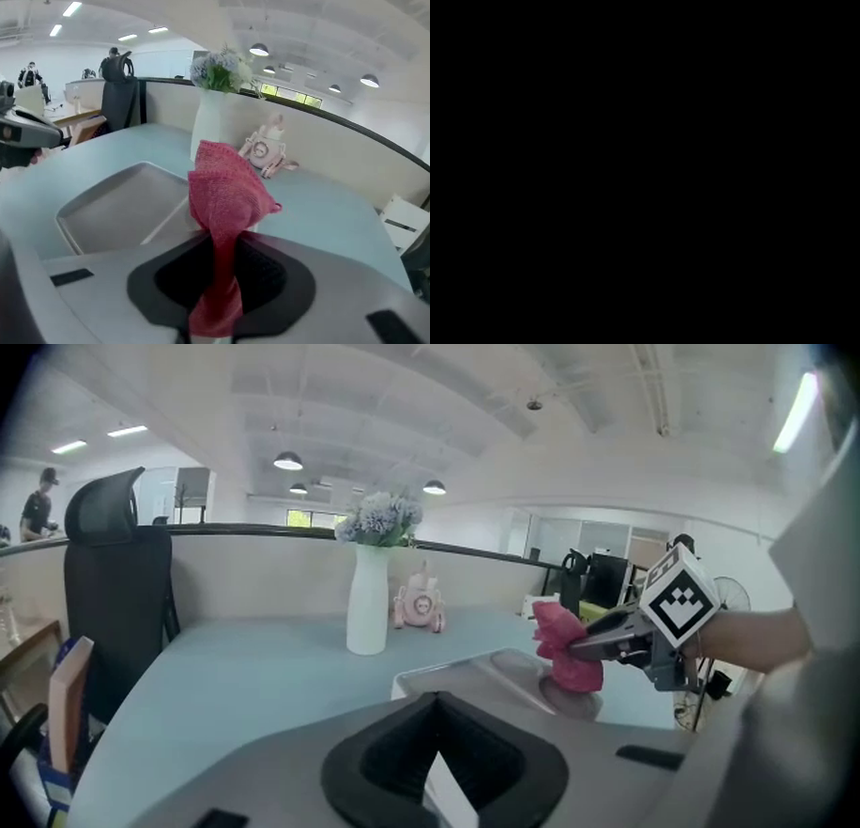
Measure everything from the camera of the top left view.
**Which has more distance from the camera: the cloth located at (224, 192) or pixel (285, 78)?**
Pixel (285, 78).

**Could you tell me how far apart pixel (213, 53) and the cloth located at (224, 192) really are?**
~0.349m.

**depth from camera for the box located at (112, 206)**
~0.187m.

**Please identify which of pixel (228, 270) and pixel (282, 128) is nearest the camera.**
Pixel (228, 270).

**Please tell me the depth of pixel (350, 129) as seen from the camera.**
~0.399m.

